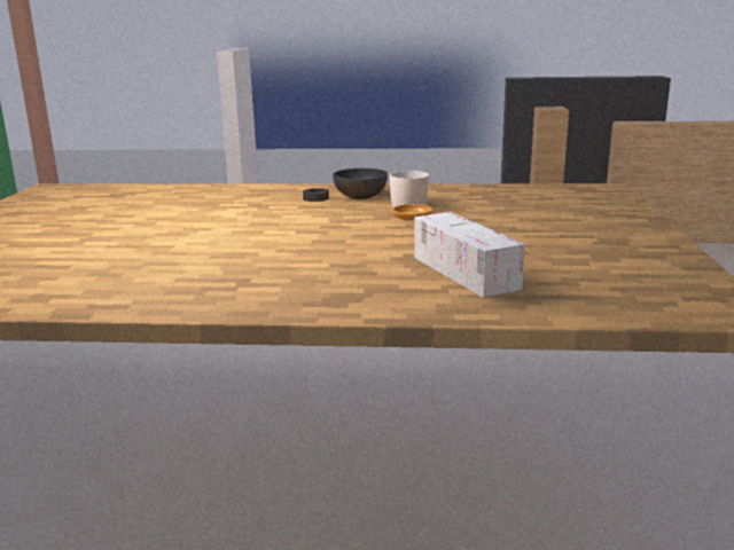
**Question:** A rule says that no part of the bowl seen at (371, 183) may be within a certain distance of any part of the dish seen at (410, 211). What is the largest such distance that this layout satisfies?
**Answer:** 110mm

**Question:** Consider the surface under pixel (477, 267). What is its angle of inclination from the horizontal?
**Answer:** 90 degrees

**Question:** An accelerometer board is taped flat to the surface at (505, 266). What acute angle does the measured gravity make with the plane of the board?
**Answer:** 0 degrees

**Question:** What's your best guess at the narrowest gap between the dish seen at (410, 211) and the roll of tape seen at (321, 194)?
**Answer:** 198mm

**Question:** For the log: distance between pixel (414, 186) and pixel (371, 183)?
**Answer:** 119mm

